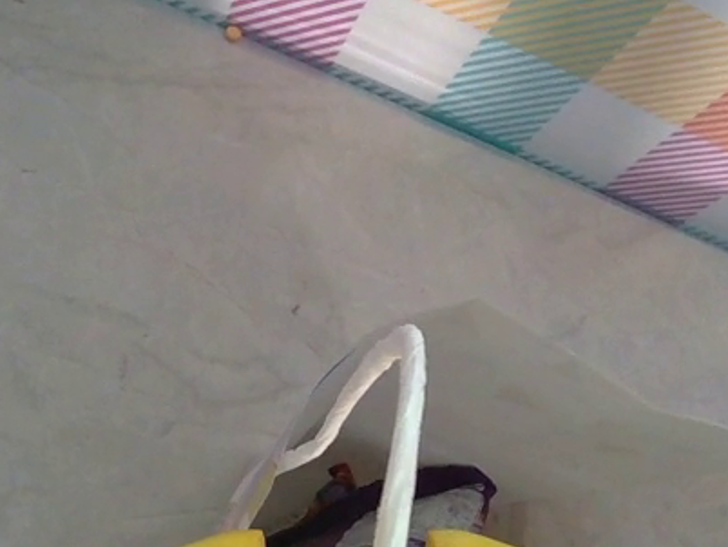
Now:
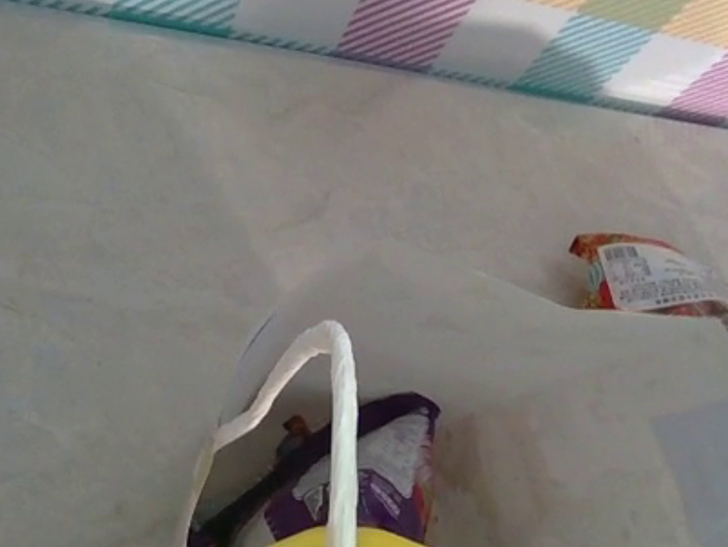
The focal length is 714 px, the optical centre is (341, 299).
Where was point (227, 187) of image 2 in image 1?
[501, 289]
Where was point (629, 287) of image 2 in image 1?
out of view
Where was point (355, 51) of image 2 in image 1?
[621, 193]
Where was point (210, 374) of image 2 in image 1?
hidden
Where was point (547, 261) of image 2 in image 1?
out of view
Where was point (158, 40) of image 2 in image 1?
[464, 145]
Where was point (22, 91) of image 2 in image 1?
[353, 163]
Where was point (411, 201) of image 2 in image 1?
[653, 344]
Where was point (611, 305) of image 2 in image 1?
out of view
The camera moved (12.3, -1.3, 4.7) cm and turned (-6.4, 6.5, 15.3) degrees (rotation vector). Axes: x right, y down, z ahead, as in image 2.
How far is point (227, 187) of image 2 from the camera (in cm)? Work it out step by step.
Match in image 1: (501, 289)
Lens distortion: small
Without the rotation = (501, 289) rotated by (6.4, -6.5, -15.3) degrees = (401, 180)
Parallax in x = 401 - 227 = 174 px
Pixels from centre = 401 - 341 = 60 px
Depth = (focal length * move right - pixels from centre * move ahead) / parallax = (714 * 12.3 - 60 * 4.7) / 174 = (8782.2 - 282) / 174 = 8500.2 / 174 = 48.9 cm
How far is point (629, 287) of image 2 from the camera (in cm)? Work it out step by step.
Match in image 1: out of view, so can't triangulate
Estimated depth ~ 50.8 cm
